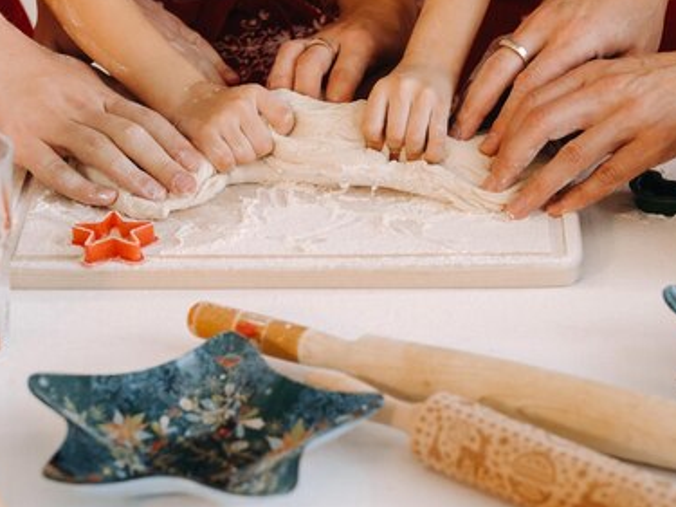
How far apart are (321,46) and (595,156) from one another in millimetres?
310

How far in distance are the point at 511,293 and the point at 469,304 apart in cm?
4

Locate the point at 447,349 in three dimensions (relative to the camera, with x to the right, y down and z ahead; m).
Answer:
(0.07, 0.06, 1.06)

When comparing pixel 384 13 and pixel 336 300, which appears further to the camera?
pixel 384 13

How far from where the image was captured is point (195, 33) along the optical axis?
5.38ft

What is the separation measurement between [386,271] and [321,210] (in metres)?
0.12

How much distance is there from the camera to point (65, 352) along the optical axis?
1.17 meters

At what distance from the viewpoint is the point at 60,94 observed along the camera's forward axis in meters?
1.42

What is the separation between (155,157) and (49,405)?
388 millimetres

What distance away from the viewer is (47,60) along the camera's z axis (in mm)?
1441

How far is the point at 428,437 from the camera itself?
0.99 meters

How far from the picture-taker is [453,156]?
4.54ft

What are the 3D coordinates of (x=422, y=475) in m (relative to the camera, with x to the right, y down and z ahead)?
(0.05, 0.13, 1.01)

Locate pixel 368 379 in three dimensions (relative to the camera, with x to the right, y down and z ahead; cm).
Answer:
(2, 8, 106)

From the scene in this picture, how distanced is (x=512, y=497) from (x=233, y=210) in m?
0.46

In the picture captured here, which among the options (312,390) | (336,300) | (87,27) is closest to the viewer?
(312,390)

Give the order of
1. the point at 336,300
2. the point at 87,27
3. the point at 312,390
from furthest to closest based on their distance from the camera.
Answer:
1. the point at 87,27
2. the point at 336,300
3. the point at 312,390

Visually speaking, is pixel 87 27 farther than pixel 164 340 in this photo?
Yes

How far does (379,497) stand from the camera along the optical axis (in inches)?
39.0

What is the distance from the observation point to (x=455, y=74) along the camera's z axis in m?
1.47

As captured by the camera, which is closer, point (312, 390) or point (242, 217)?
point (312, 390)

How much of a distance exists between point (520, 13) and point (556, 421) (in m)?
1.08

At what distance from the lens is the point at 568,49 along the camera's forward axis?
4.72ft
